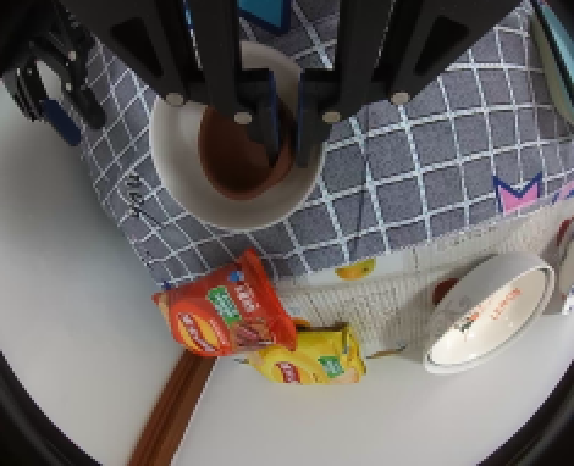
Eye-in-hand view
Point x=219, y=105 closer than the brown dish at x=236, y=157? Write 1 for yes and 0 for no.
1
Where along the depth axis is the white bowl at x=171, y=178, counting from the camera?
14.5 centimeters
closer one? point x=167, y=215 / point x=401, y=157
point x=401, y=157
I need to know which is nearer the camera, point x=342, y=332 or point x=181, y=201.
point x=181, y=201
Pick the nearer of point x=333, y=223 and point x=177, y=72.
point x=177, y=72
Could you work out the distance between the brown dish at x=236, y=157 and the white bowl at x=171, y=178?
5.8 centimeters
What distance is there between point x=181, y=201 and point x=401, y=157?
17.1 centimeters
